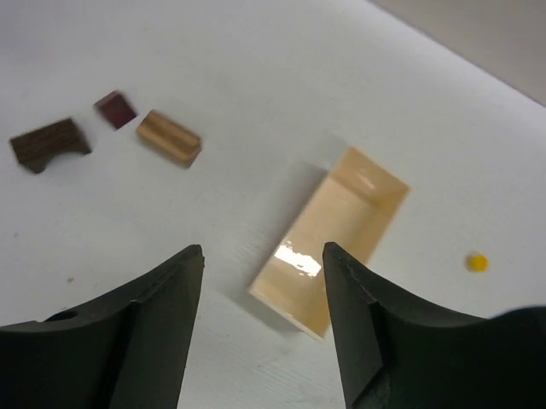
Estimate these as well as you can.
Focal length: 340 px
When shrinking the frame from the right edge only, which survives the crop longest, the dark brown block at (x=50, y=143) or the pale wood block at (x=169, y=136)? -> the dark brown block
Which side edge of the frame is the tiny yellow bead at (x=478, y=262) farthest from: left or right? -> left
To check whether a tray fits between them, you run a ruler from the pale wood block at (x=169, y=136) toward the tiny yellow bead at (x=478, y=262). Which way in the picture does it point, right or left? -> right
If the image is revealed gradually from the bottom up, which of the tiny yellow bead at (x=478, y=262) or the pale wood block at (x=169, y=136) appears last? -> the pale wood block
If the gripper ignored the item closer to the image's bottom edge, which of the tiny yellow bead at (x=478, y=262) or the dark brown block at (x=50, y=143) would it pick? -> the dark brown block
